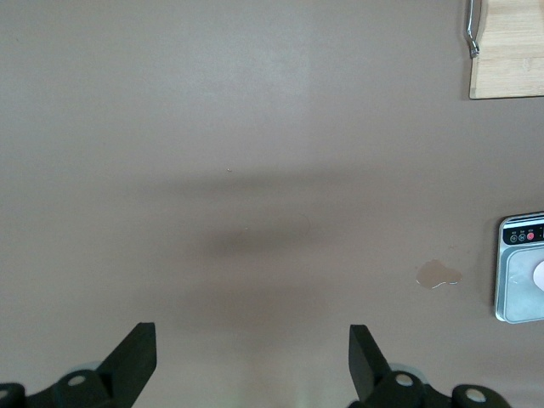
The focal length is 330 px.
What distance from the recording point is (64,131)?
1.607 ft

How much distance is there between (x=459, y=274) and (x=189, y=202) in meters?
0.50

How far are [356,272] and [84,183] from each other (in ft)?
1.55

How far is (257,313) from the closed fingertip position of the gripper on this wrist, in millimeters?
447

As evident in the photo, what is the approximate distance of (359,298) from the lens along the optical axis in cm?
59.7

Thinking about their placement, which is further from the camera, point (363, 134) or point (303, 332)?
point (303, 332)

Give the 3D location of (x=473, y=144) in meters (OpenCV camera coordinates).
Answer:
(0.324, -0.104, 0.532)

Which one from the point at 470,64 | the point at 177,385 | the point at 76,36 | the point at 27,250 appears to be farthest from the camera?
the point at 177,385

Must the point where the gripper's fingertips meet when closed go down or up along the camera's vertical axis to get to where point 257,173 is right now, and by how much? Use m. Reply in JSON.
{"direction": "up", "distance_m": 0.116}

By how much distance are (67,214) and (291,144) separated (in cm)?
37.4

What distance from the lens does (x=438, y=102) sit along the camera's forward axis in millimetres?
510

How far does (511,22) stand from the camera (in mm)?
476

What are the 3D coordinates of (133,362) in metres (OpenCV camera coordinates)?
(-0.055, 0.060, 0.128)

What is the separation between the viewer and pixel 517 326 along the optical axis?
24.92 inches

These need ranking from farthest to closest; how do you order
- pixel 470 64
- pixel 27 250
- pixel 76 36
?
pixel 27 250 → pixel 470 64 → pixel 76 36

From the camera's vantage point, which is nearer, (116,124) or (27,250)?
(116,124)

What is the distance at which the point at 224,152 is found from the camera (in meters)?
0.51

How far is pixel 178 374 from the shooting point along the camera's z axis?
618 mm

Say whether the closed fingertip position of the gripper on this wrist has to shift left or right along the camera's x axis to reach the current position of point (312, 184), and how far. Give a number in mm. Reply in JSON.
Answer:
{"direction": "right", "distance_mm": 71}

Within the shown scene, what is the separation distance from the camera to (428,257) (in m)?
0.58

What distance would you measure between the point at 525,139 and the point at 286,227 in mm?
418

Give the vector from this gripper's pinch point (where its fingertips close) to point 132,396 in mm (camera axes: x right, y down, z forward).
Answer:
(-44, 10, -39)

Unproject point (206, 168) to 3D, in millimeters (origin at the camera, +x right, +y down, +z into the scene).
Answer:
(-107, -61, 517)

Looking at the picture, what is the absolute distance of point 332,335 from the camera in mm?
614

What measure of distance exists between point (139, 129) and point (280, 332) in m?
0.42

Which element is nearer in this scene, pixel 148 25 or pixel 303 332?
pixel 148 25

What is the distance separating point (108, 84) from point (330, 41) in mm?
329
